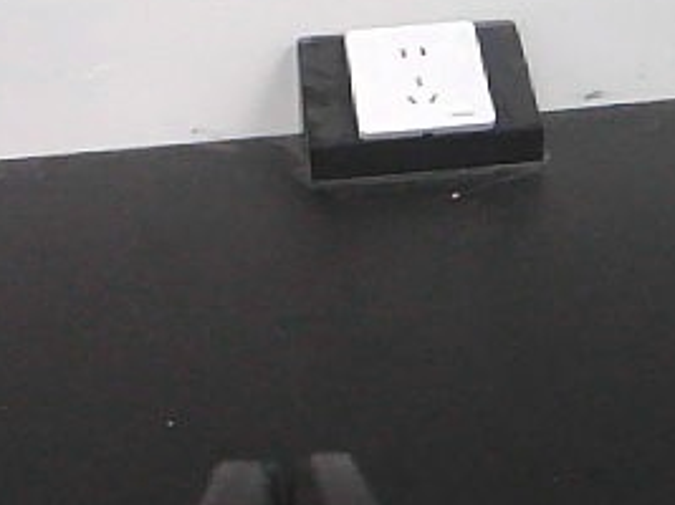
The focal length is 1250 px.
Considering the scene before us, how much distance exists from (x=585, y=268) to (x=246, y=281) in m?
0.175

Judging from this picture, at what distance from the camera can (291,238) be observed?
27.60 inches

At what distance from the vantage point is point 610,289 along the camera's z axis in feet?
2.057

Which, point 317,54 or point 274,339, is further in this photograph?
point 317,54

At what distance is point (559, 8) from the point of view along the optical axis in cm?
83.6

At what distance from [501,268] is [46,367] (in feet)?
0.777

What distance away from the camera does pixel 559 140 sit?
812 millimetres

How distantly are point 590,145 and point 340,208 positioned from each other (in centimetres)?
17.9

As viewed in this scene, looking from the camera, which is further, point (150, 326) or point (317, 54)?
point (317, 54)

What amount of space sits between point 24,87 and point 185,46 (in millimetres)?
111

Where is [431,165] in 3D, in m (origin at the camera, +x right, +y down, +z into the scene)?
(0.058, -0.054, 0.775)

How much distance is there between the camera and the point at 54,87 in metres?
0.823

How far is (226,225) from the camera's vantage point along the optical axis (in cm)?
72.0

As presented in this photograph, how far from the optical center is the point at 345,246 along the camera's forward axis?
0.691 metres

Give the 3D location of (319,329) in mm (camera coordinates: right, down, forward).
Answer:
(-9, 37, 605)

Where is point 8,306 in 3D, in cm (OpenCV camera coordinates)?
(-17.1, 2.8, 64.4)

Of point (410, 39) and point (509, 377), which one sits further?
point (410, 39)

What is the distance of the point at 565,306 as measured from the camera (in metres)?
0.613

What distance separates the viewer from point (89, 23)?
31.73 inches

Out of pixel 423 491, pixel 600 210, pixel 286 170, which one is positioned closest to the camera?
pixel 423 491

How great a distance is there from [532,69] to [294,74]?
0.161m

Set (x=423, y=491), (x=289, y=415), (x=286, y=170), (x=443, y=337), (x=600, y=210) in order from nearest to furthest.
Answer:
(x=423, y=491), (x=289, y=415), (x=443, y=337), (x=600, y=210), (x=286, y=170)

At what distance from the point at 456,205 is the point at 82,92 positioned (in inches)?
10.67
